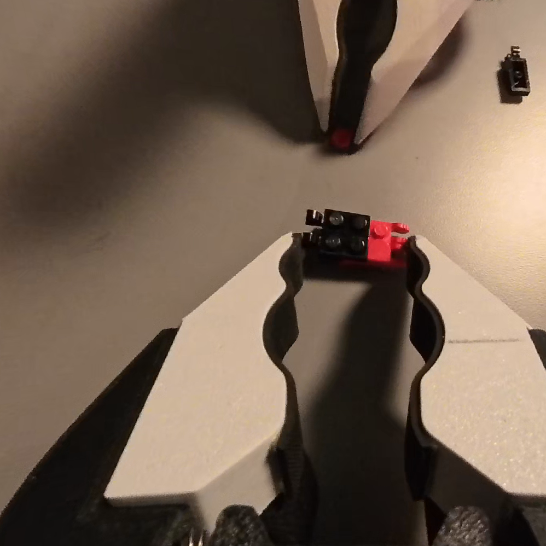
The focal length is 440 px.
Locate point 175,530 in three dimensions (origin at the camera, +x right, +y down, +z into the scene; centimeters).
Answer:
(-1.2, 3.5, 6.2)

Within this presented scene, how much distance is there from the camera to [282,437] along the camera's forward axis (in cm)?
7.2

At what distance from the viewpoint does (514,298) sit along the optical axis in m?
0.142

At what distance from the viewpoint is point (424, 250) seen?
0.117m

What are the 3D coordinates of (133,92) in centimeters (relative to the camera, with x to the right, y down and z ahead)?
(-5.0, -6.9, 18.3)

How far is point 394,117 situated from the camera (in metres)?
0.169

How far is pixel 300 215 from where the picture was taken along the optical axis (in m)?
0.161

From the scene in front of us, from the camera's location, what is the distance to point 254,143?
172 millimetres

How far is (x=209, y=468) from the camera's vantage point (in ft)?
0.228

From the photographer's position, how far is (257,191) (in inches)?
6.50

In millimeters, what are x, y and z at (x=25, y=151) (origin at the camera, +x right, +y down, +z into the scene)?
(-85, -43, 179)

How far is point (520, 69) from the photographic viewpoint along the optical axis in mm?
168
